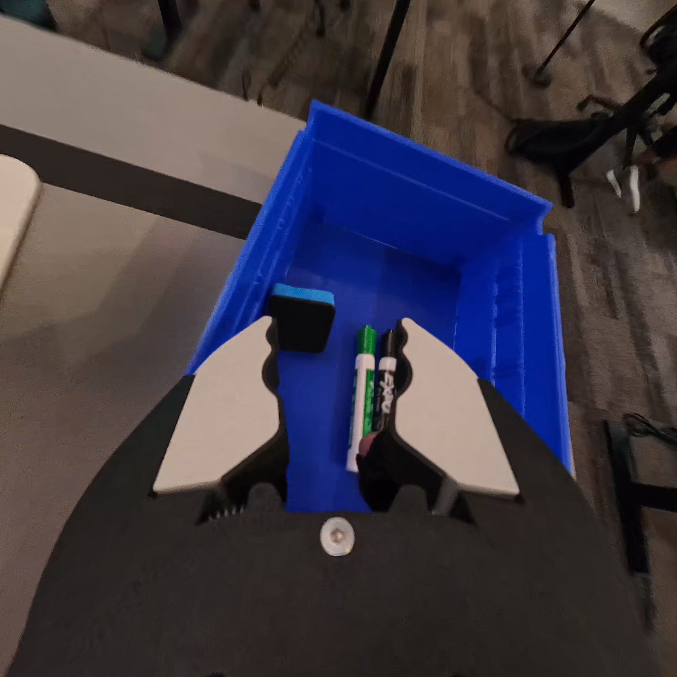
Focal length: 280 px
What is the depth value of the blue-backed eraser at (302, 318)?
=> about 22.0 cm
Can you tell me which is farther away, the surface at (507, 6) or the blue plastic bin at (403, 219)?
=> the surface at (507, 6)
i need the depth for the surface at (15, 64)
=> about 27.7 cm
Say how far the blue-backed eraser at (302, 318) is from the blue plastic bin at (403, 219).
=> about 14.9 cm
Hey, which is nearer the camera, the surface at (116, 319) or the surface at (598, 335)?
=> the surface at (116, 319)
